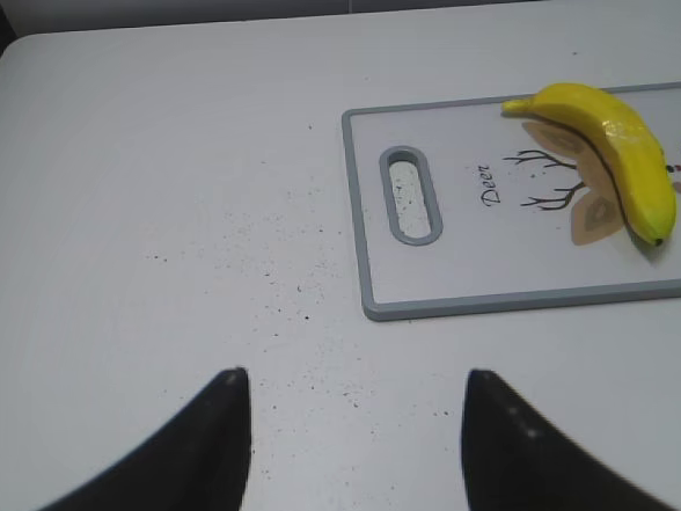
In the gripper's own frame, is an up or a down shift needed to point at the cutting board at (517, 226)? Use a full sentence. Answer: In the gripper's frame, pointing straight at the cutting board at (517, 226) requires the gripper to move down.
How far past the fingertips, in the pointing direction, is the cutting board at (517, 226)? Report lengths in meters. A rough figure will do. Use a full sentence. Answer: Ignoring sideways offset, the cutting board at (517, 226) is ahead of the fingertips along the gripper's pointing direction by 0.31 meters.
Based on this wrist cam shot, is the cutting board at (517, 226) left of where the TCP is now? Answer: No.
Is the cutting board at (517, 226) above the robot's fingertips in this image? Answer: Yes.
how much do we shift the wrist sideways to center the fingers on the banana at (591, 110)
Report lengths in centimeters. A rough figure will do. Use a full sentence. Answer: The lateral shift required before the jaws line up with the banana at (591, 110) is 19 centimeters to the right.
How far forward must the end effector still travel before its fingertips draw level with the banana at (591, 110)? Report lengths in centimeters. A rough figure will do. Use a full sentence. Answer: Ignoring sideways offset, the banana at (591, 110) is ahead of the fingertips along the gripper's pointing direction by 37 centimeters.
